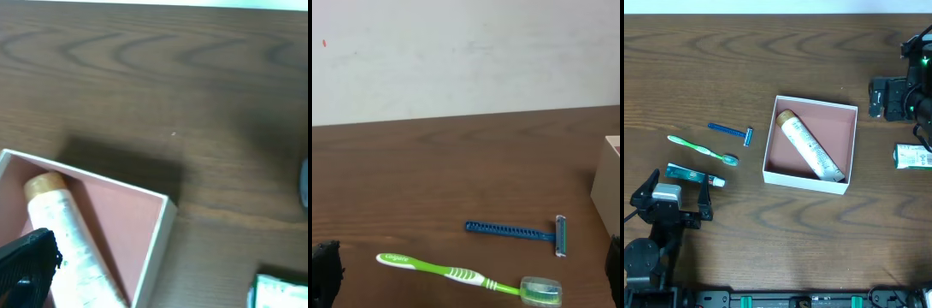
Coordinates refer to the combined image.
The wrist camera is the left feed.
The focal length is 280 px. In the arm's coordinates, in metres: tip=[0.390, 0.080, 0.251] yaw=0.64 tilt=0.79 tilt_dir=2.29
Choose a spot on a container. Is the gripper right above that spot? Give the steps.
Container: at (132, 213)
Going straight down, the gripper lands at: (203, 257)
Error right in the picture ≈ -0.091 m
Error up in the picture ≈ 0.052 m
Picture right, in the arm's axes = (cos(yaw), sin(yaw)) = (cos(0.64), sin(0.64)) = (0.802, 0.597)
Picture up, in the arm's axes = (-sin(yaw), cos(yaw)) = (-0.597, 0.802)
Move = error right × picture right + error up × picture up = -0.091 × (0.802, 0.597) + 0.052 × (-0.597, 0.802) = (-0.104, -0.013) m
New position = tip + move = (0.390, 0.080) + (-0.104, -0.013) = (0.286, 0.067) m
Distance to move = √((-0.104)² + (-0.013)²) = 0.105 m
Lined up (within 0.02 m)? 0.105 ≥ 0.02, so no
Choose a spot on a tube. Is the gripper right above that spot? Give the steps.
Tube: at (74, 240)
Going straight down, the gripper lands at: (203, 257)
Error right in the picture ≈ -0.147 m
Error up in the picture ≈ 0.016 m
Picture right, in the arm's axes = (cos(yaw), sin(yaw)) = (cos(0.64), sin(0.64)) = (0.802, 0.597)
Picture up, in the arm's axes = (-sin(yaw), cos(yaw)) = (-0.597, 0.802)
Move = error right × picture right + error up × picture up = -0.147 × (0.802, 0.597) + 0.016 × (-0.597, 0.802) = (-0.127, -0.075) m
New position = tip + move = (0.390, 0.080) + (-0.127, -0.075) = (0.263, 0.005) m
Distance to move = √((-0.127)² + (-0.075)²) = 0.147 m
Lined up (within 0.02 m)? 0.147 ≥ 0.02, so no
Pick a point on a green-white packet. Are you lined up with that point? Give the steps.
Green-white packet: at (291, 290)
Going straight down, the gripper lands at: (203, 257)
Error right in the picture ≈ 0.095 m
Error up in the picture ≈ -0.033 m
Picture right, in the arm's axes = (cos(yaw), sin(yaw)) = (cos(0.64), sin(0.64)) = (0.802, 0.597)
Picture up, in the arm's axes = (-sin(yaw), cos(yaw)) = (-0.597, 0.802)
Move = error right × picture right + error up × picture up = 0.095 × (0.802, 0.597) + (-0.033) × (-0.597, 0.802) = (0.096, 0.030) m
New position = tip + move = (0.390, 0.080) + (0.096, 0.030) = (0.486, 0.110) m
Distance to move = √(0.096² + 0.030²) = 0.101 m
Lined up (within 0.02 m)? 0.101 ≥ 0.02, so no
